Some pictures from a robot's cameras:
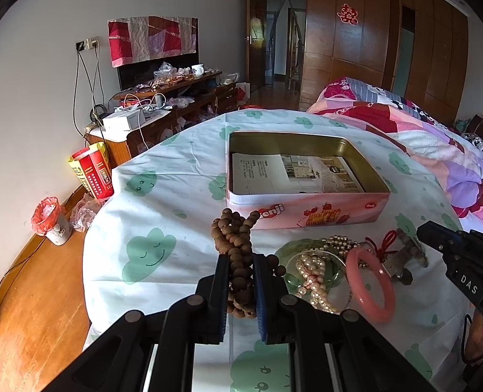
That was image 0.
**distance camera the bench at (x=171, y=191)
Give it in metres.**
0.251

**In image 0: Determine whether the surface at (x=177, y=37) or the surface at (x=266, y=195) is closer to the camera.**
surface at (x=266, y=195)

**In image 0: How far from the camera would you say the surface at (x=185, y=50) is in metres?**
1.407

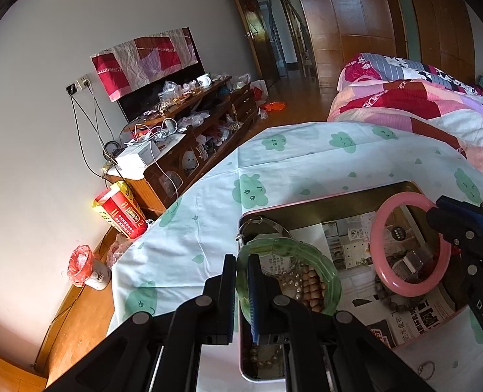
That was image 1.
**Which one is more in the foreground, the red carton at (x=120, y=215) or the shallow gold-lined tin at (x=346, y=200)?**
shallow gold-lined tin

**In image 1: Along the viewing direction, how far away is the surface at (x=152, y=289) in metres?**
0.195

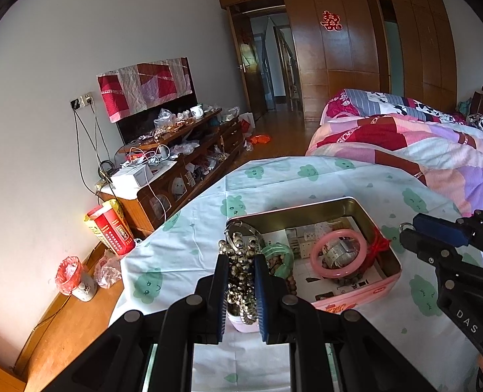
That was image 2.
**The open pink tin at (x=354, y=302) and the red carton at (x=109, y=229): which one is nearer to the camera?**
open pink tin

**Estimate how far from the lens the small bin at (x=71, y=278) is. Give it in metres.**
0.763

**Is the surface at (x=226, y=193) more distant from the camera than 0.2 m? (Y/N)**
Y

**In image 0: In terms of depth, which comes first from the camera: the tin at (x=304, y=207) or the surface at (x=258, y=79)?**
tin at (x=304, y=207)

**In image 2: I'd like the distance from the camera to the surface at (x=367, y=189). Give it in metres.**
0.348

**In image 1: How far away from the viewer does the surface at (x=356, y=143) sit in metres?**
0.297

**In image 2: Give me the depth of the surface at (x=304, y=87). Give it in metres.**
2.629

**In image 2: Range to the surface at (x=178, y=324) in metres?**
0.058

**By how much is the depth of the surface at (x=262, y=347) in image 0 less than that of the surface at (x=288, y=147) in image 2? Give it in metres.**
2.074

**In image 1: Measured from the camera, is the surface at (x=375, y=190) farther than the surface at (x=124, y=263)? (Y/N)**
N

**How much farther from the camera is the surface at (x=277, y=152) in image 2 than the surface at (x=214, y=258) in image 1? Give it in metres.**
1.870

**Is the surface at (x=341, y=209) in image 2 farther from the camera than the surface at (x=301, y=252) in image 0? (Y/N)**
Y

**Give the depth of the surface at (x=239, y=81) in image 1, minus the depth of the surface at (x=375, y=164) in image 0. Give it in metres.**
1.288

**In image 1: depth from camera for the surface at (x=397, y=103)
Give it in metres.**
0.510

